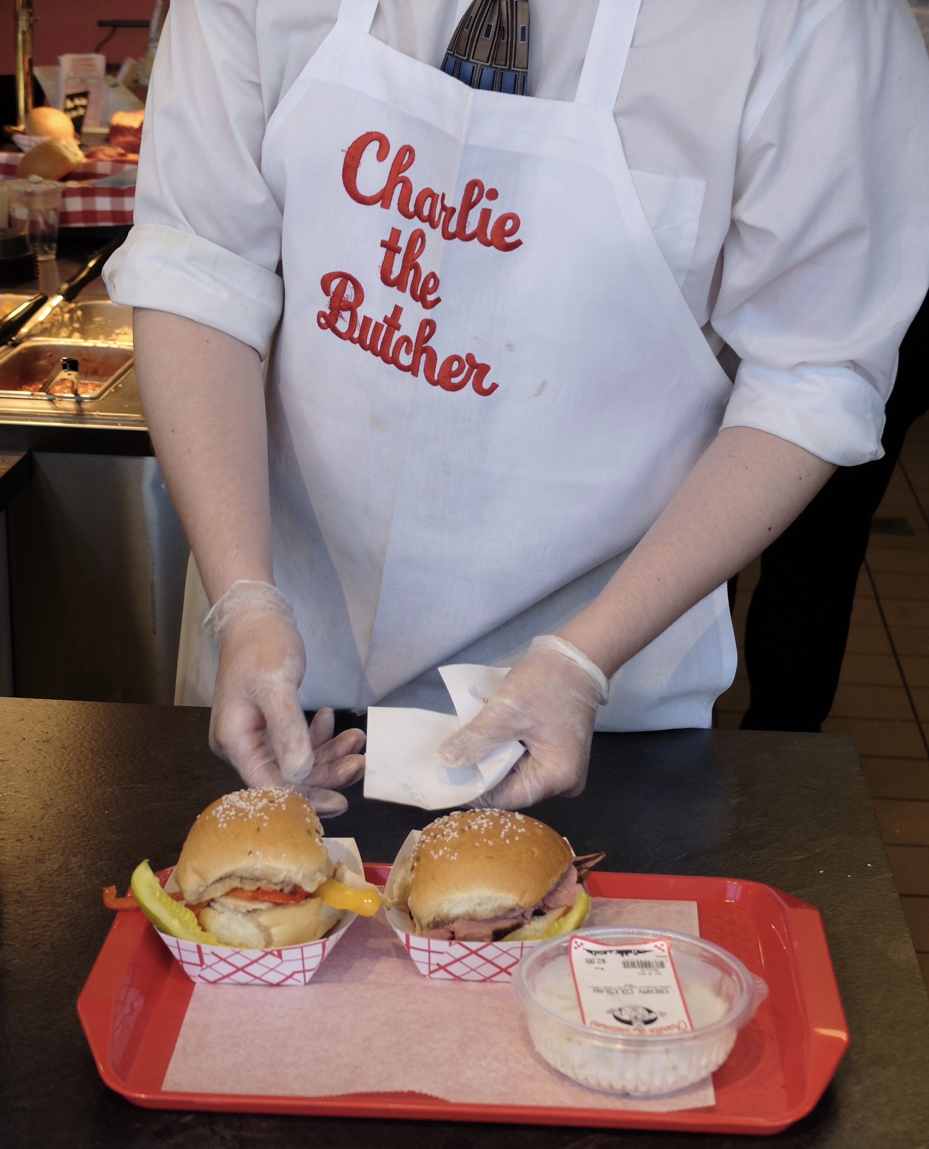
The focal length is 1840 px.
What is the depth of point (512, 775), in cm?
111.6
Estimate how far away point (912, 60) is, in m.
1.12
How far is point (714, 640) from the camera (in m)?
1.33
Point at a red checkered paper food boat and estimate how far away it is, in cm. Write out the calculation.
Pixel: (264, 959)
Edges: (193, 980), (363, 877)
Span in the image = sqrt((363 - 193)**2 + (980 - 877)**2) = 199 px
Actual span ~ 10.7 cm
Distance = focal length * actual span / span in the image = 1840 * 10.7 / 199 = 98.9 cm
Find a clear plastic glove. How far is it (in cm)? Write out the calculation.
Pixel: (272, 701)
Edges: (226, 591), (323, 816)
Span in the image = sqrt((323 - 226)**2 + (816 - 591)**2) = 245 px
Actual span ~ 14.9 cm
Distance = focal length * actual span / span in the image = 1840 * 14.9 / 245 = 111.9 cm
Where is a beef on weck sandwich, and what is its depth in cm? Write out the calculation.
Pixel: (492, 879)
Edges: (393, 877), (583, 879)
Span in the image = sqrt((583 - 393)**2 + (879 - 877)**2) = 190 px
Actual span ~ 10.5 cm
Distance = focal length * actual span / span in the image = 1840 * 10.5 / 190 = 101.7 cm
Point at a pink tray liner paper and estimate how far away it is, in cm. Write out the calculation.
Pixel: (392, 1031)
Edges: (176, 1045), (709, 1081)
Span in the image = sqrt((709 - 176)**2 + (1081 - 1045)**2) = 534 px
Actual span ~ 27.9 cm
Distance = focal length * actual span / span in the image = 1840 * 27.9 / 534 = 96.1 cm
